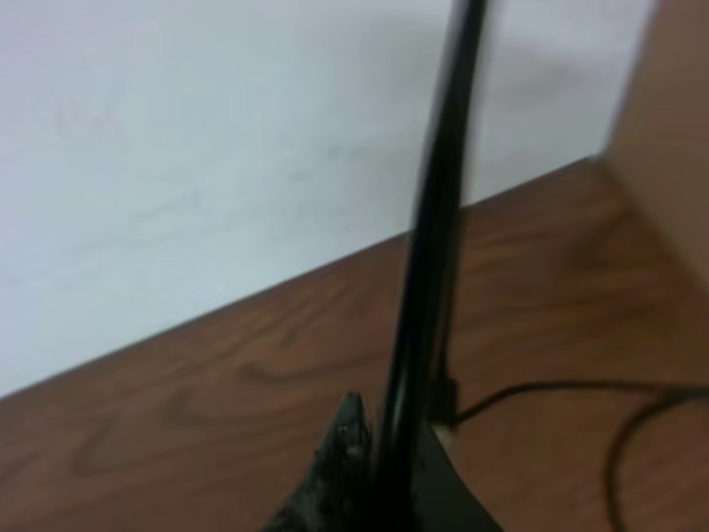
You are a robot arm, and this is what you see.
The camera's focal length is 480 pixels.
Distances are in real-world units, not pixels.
Q1. What is the Euclidean distance between the spot at (x=50, y=43) and the spot at (x=452, y=275)?
A1. About 33.5 cm, straight-line.

Q2. What is the Euclidean distance between the spot at (x=491, y=266) and the spot at (x=669, y=186)?
A2. About 15.7 cm, straight-line.

Q3. What is the Euclidean distance between the spot at (x=186, y=331) and the spot at (x=114, y=82)?
A3. About 26.4 cm, straight-line.

Q4. The spot at (x=50, y=43) and the spot at (x=129, y=348): which of them is farther from the lens?
A4. My answer is the spot at (x=129, y=348).

Q5. Find the distance between the spot at (x=669, y=186) and the camera.
A5. Around 38.0 cm.

Q6. whats closer to the camera the spot at (x=452, y=275) or the spot at (x=114, y=82)
A6. The spot at (x=114, y=82) is closer to the camera.

Q7. i need the depth for the spot at (x=491, y=266)
A7. Maybe 43.6 cm.

